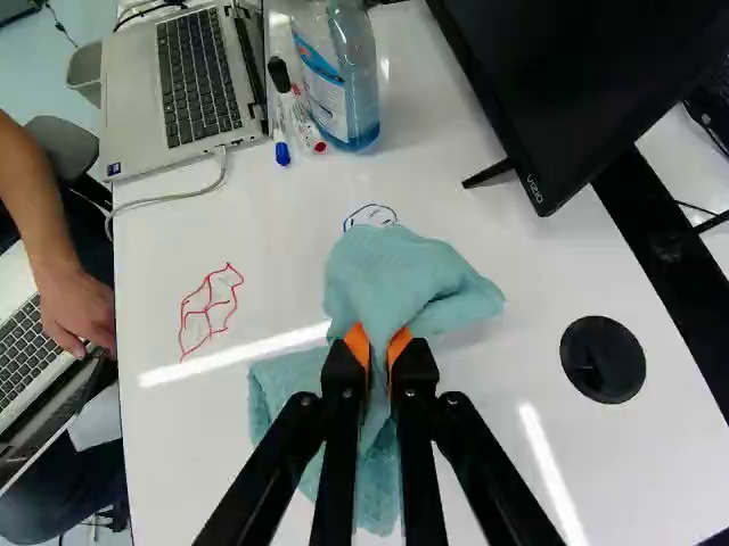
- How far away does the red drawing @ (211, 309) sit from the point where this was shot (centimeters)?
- 31.1 cm
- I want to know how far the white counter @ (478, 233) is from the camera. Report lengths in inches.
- 13.0 in
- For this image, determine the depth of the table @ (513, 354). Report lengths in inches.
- 11.3 in
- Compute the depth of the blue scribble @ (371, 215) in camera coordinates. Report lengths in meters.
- 0.339 m
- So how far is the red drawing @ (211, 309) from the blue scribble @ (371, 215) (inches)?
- 8.6 in
